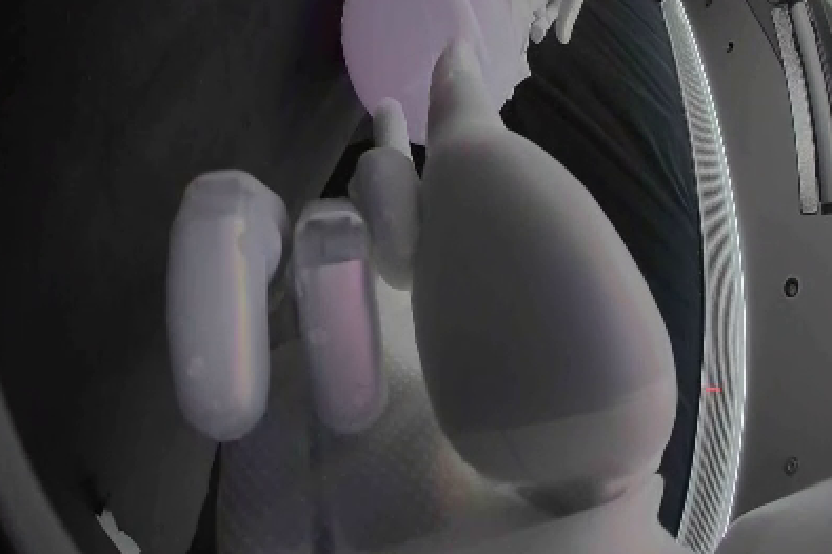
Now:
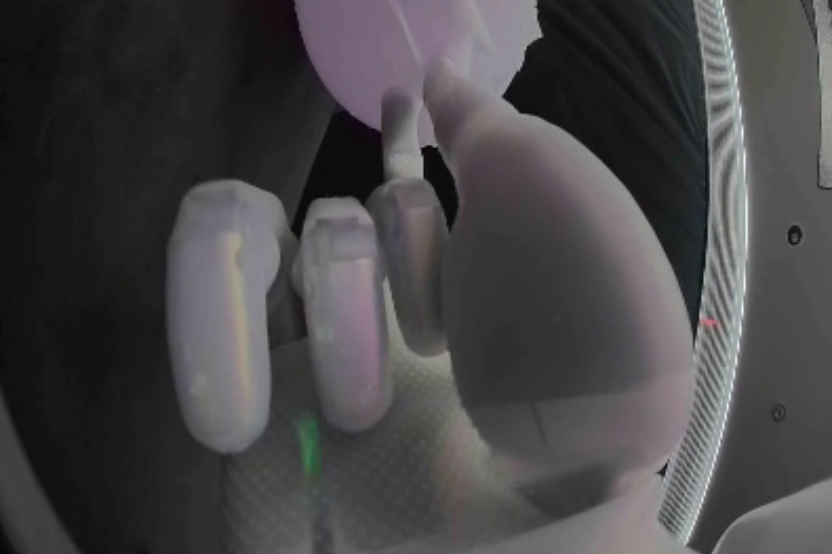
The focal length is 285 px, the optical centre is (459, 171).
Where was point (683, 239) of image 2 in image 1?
[680, 307]
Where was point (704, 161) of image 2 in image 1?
[697, 231]
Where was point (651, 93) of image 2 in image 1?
[642, 169]
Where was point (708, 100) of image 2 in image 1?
[698, 173]
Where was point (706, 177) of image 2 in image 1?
[700, 246]
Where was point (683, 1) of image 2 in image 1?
[670, 82]
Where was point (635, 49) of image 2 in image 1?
[624, 128]
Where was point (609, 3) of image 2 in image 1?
[600, 86]
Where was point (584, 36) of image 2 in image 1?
[576, 116]
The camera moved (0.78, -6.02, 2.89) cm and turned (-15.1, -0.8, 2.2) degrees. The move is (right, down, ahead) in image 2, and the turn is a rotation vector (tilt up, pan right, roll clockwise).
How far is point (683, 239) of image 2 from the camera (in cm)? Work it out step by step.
Same point in image 1: (680, 307)
Lens distortion: too large to triangulate
Depth: about 96.6 cm
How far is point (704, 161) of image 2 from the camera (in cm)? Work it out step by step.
Same point in image 1: (697, 231)
Lens distortion: too large to triangulate
Depth: about 107.3 cm
